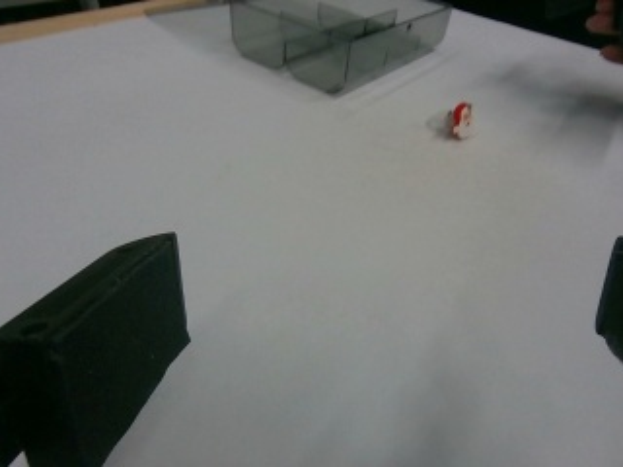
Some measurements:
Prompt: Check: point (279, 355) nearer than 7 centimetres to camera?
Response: No.

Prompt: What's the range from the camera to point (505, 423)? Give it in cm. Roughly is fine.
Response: 15 centimetres.

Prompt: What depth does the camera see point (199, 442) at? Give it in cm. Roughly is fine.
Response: 14 centimetres.

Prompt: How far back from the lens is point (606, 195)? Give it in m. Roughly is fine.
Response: 0.27 metres.

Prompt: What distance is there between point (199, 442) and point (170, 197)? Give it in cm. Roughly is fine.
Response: 13 centimetres.

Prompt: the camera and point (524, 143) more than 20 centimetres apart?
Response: Yes.

